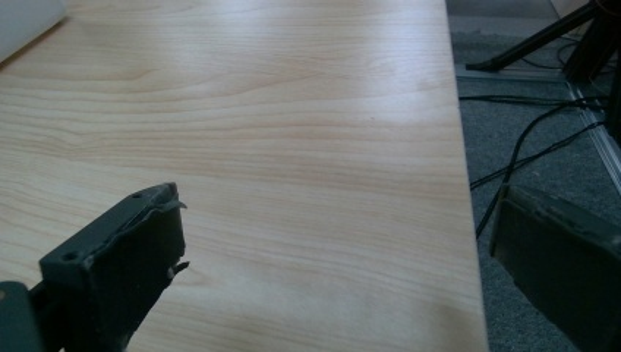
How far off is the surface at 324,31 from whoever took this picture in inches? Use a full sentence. From the viewpoint of this photo, the surface at 324,31 is 9.2 in away.
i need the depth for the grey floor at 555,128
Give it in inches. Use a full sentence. Along the camera's viewing axis, the grey floor at 555,128 is 39.3 in out.
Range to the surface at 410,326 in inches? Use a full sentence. The camera sees the surface at 410,326 at a depth of 4.2 in.
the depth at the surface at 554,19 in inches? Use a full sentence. From the viewpoint of this photo, the surface at 554,19 is 54.0 in away.
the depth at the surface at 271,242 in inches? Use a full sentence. Judging by eye, the surface at 271,242 is 5.1 in from the camera.
